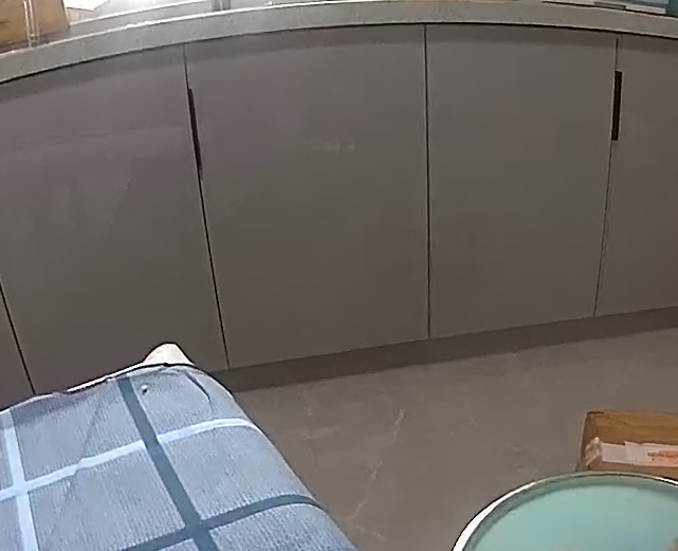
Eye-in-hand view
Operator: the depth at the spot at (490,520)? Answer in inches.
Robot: 14.4
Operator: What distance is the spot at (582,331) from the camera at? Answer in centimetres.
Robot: 146.4
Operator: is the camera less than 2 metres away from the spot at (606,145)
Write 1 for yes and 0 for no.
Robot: 1
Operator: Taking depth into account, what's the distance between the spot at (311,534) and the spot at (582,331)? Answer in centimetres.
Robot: 125.0
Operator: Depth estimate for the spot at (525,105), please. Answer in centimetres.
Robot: 121.6
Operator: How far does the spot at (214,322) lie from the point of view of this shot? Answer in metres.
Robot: 1.285
